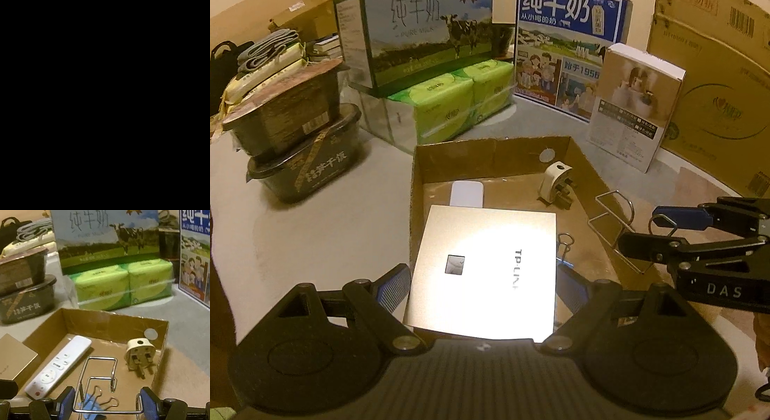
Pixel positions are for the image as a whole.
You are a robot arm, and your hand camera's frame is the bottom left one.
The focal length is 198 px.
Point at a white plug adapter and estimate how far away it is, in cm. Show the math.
Position in the image: (139, 354)
Edges: (124, 354), (153, 360)
Size in pixels = √((153 − 124)² + (360 − 354)²) = 30 px
Physical size ≈ 4.5 cm
Depth = focal length × physical size ÷ size in pixels = 198 × 4.5 ÷ 30 = 29.7 cm
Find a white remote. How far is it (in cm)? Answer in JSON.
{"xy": [58, 367], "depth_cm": 32.0}
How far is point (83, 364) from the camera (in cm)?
34.4
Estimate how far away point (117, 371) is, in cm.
32.3
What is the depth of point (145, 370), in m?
0.316
